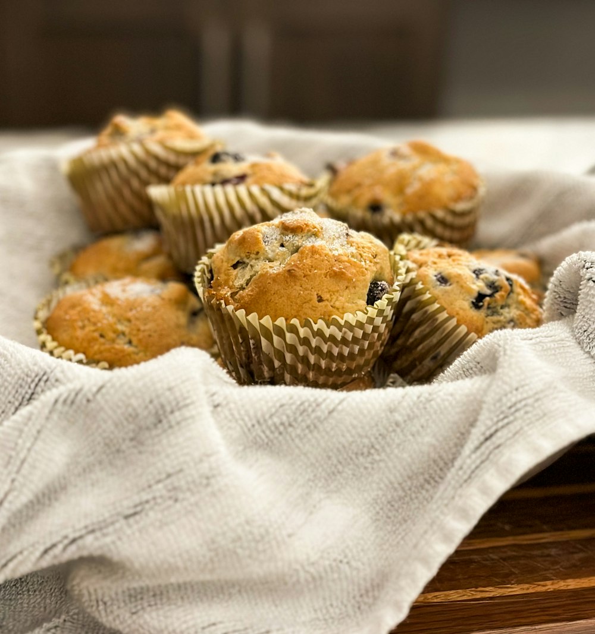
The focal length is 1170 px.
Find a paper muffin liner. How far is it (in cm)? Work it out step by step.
Pixel: (299, 340)
Opposite edges: (215, 334), (385, 342)
Size in the image = √((385 − 215)² + (342 − 334)²) = 170 px
Actual size ≈ 6.1 cm
Distance = focal length × actual size ÷ size in the image = 1170 × 6.1 ÷ 170 = 42.0 cm
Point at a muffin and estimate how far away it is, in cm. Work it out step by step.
Pixel: (300, 300)
Opposite edges: (202, 300), (395, 302)
Size in the image = √((395 − 202)² + (302 − 300)²) = 193 px
Actual size ≈ 6.9 cm
Distance = focal length × actual size ÷ size in the image = 1170 × 6.9 ÷ 193 = 41.8 cm
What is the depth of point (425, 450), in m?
0.38
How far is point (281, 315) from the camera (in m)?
0.41
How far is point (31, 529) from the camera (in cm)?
35.8
